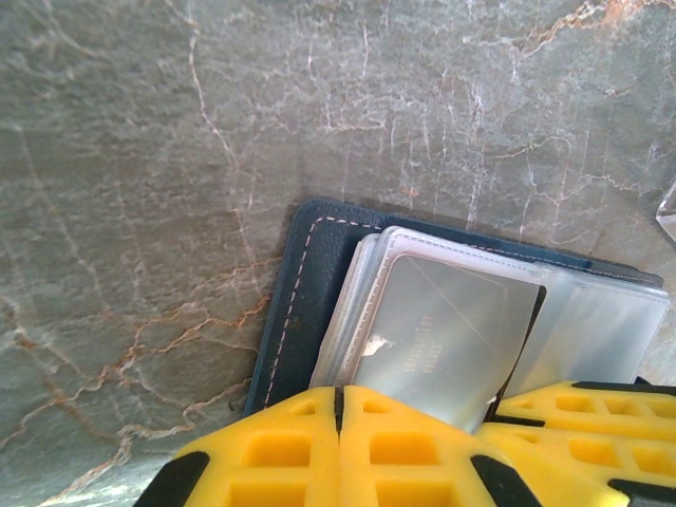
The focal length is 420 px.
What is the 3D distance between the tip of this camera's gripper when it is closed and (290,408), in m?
0.018

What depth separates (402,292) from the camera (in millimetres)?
90

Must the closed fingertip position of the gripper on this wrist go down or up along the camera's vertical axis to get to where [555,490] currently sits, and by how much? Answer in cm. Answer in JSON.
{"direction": "down", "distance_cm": 1.9}

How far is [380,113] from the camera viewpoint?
8.1cm

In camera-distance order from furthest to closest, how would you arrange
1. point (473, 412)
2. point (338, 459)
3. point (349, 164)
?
point (473, 412)
point (349, 164)
point (338, 459)

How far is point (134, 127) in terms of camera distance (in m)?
0.062

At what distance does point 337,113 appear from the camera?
77 mm

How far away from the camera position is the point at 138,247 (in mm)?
69

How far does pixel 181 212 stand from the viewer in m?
0.070

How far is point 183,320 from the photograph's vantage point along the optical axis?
78 mm

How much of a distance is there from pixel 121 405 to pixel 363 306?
0.050 meters

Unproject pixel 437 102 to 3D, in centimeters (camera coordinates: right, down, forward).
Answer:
(2.2, -3.2, 8.7)

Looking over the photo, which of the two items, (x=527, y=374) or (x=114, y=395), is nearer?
(x=114, y=395)

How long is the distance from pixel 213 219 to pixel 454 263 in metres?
0.053

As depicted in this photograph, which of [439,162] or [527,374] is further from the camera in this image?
[527,374]

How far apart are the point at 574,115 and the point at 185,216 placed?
0.101 m

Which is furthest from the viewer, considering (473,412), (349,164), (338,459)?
(473,412)

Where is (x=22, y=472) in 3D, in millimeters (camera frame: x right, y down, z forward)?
(-55, 39, 74)

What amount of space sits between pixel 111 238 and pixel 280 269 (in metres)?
0.031

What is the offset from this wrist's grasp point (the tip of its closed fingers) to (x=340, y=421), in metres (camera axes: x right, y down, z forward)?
(0.000, -0.005, -0.020)

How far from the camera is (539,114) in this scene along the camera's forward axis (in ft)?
0.336

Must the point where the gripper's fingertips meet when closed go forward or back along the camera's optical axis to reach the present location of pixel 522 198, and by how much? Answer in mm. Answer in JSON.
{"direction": "forward", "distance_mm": 17}

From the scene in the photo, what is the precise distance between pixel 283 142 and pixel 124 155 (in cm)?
2.6

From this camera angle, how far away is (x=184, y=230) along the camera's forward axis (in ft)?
0.235

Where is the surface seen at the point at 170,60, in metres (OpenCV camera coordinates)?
(-0.024, -0.029, 0.061)

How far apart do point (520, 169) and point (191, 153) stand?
8.1 centimetres
